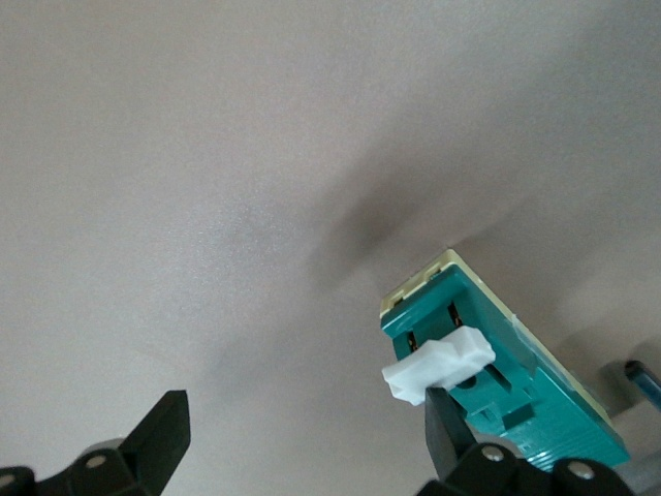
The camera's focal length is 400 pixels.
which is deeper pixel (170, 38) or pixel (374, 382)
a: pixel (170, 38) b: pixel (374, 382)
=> b
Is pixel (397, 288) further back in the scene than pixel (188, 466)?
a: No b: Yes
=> a
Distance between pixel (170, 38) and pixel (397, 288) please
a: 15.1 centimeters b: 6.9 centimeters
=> a
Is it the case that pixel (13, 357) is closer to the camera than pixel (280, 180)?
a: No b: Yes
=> a
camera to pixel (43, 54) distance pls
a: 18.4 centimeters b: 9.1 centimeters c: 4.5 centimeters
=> a
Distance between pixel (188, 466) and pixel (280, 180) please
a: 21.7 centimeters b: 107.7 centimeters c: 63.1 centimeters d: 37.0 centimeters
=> a
